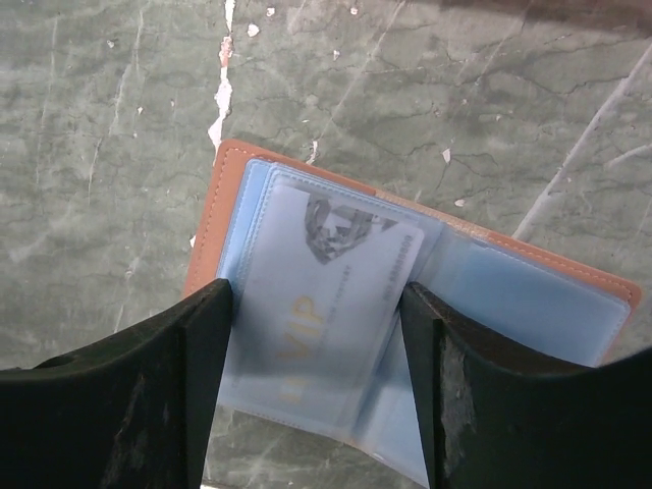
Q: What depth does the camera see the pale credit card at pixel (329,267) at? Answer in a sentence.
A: I'd estimate 13.8 centimeters.
